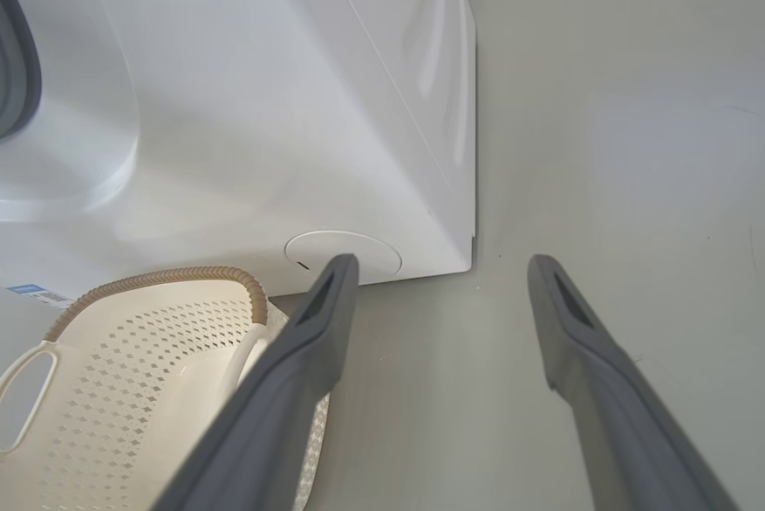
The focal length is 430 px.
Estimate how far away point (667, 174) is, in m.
0.405
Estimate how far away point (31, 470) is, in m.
0.375
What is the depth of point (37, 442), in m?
0.386
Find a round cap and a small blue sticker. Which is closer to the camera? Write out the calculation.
Round cap: pixel (372, 255), depth ≈ 38.7 cm
Small blue sticker: pixel (26, 289), depth ≈ 50.2 cm
Depths: 38.7 < 50.2
Answer: round cap
